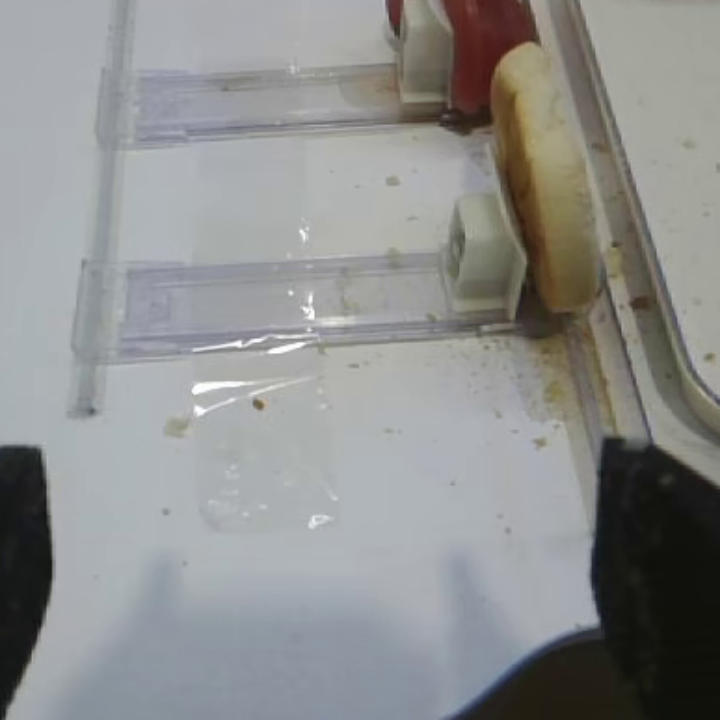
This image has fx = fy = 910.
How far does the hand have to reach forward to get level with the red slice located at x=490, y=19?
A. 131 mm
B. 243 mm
B
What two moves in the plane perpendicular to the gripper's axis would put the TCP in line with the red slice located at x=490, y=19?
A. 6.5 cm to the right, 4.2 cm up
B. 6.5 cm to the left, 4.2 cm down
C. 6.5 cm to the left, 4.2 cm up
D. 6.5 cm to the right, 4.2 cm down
A
